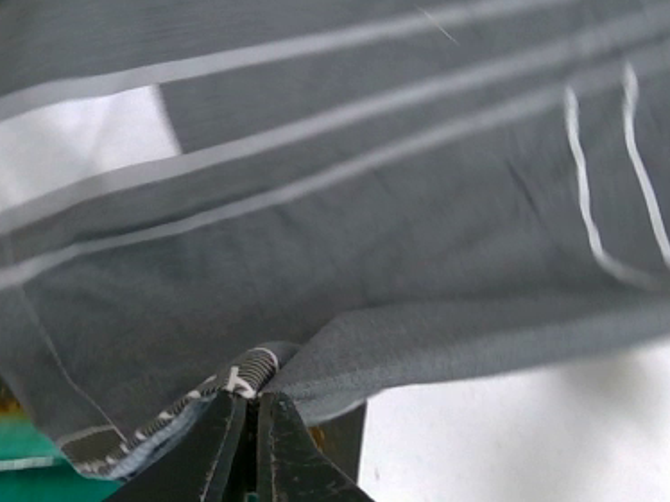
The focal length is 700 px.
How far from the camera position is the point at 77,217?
232mm

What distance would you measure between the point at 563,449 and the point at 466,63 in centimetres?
25.7

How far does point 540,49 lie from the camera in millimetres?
372

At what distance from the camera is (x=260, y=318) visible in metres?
0.259

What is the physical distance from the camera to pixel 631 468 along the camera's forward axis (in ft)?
1.709

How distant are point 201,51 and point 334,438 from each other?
0.169 meters

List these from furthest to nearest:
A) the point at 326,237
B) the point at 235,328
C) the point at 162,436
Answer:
the point at 326,237 > the point at 235,328 > the point at 162,436

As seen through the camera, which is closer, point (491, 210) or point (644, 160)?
point (491, 210)

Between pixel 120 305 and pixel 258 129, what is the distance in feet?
0.302

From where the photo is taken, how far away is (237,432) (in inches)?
4.31

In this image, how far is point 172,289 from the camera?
244 millimetres

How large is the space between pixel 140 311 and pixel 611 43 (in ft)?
0.997

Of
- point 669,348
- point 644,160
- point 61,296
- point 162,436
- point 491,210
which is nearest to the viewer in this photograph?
point 162,436

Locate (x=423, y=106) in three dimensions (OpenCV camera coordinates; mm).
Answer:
(39, -64, 326)

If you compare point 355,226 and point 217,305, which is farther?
point 355,226

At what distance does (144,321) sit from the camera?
0.754 feet

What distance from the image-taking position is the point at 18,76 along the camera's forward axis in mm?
224

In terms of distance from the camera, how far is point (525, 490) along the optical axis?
42.8cm

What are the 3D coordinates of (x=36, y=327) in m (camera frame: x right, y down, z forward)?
(-0.095, 0.024, 0.215)

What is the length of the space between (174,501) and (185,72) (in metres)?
0.208

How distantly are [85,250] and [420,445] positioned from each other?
0.211m

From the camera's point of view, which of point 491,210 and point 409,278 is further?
point 491,210

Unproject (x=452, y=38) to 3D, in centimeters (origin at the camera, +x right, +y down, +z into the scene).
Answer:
(5.4, -9.8, 34.3)
